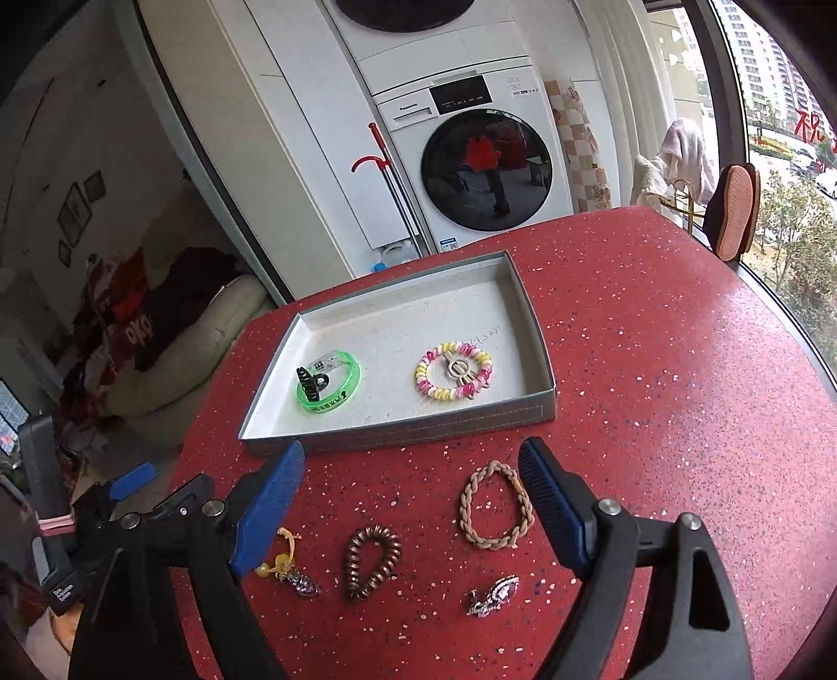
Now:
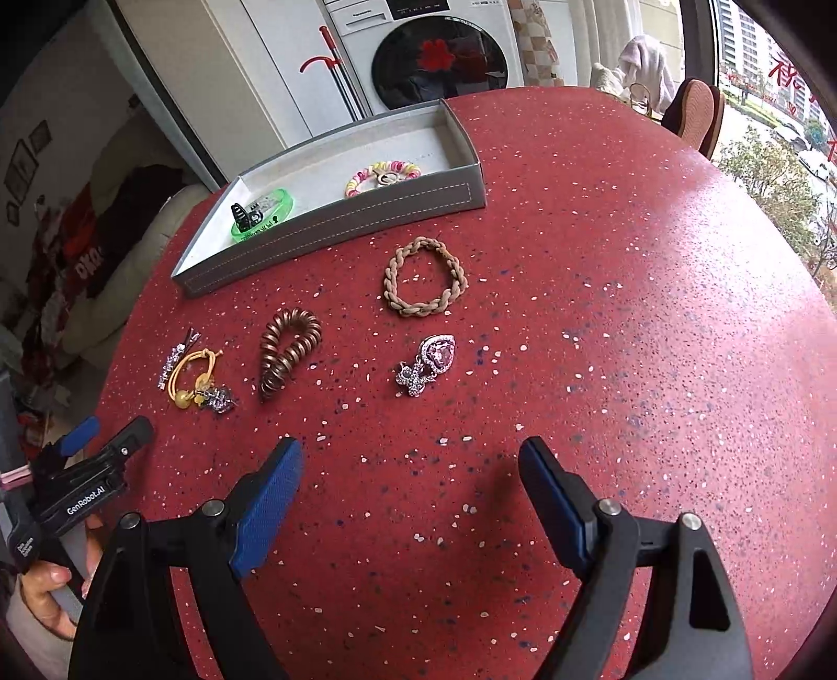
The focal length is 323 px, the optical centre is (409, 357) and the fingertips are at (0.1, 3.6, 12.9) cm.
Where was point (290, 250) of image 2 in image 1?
[364, 445]
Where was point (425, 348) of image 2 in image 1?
[495, 590]
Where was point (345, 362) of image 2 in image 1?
[423, 580]
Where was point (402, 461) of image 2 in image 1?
[468, 661]
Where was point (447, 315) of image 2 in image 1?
[514, 548]
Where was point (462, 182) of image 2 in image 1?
[536, 405]
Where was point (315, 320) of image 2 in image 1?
[396, 538]
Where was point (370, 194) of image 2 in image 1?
[446, 413]
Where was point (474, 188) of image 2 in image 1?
[547, 406]
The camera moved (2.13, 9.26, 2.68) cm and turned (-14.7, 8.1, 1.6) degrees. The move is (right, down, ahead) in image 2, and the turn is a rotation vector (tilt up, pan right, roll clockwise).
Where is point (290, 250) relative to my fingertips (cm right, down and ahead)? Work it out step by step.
In image 1: (364, 445)
Lens distortion: too large to triangulate
Depth ≈ 23.4 cm
Right of the camera ≈ -9.5 cm
Down from the camera ≈ -8.5 cm
Offset = (right, down, depth) − fingertips = (-9.5, -8.5, 23.4) − (0.1, 3.6, 12.9) = (-9.6, -12.1, 10.5) cm
Between the fingers? no
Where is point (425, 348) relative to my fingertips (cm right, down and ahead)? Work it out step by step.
In image 1: (495, 590)
Lens distortion: too large to triangulate
Depth ≈ 14.7 cm
Right of the camera = (x − centre x) × depth / focal length = (425 − 409) × 14.7 / 323 = 0.7 cm
Down from the camera = (y − centre y) × depth / focal length = (348 − 357) × 14.7 / 323 = -0.4 cm
Offset = (right, down, depth) − fingertips = (0.7, -0.4, 14.7) − (0.1, 3.6, 12.9) = (0.6, -4.0, 1.8) cm
Between the fingers? no
